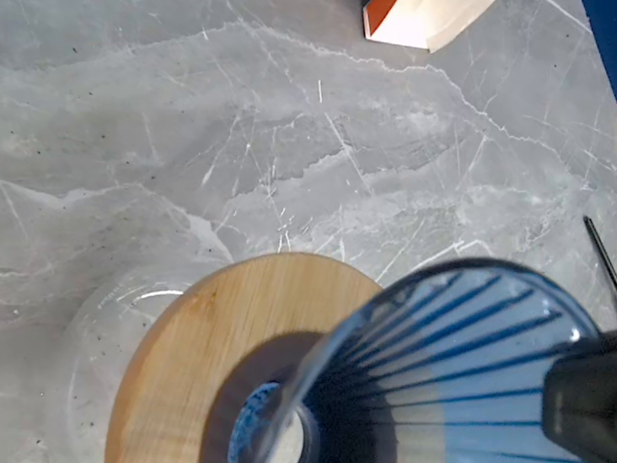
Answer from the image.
The nearer to the camera, of the wooden disc at [176, 425] and the point at [377, 91], is the wooden disc at [176, 425].
Taking depth into account, the point at [377, 91] and the wooden disc at [176, 425] are 25.8 cm apart.
Along the camera's viewing axis, the point at [437, 322] is 13.3 cm out.
As far as I can tell, the point at [281, 7] is 31.5 cm from the camera.
Going straight from the point at [437, 322] to the point at [61, 379] covers 16.7 cm.
Relative to the camera, the point at [61, 379] sits at a depth of 22.6 cm.
Taking depth into account, the point at [273, 191] and the point at [281, 7] are 9.7 cm apart.
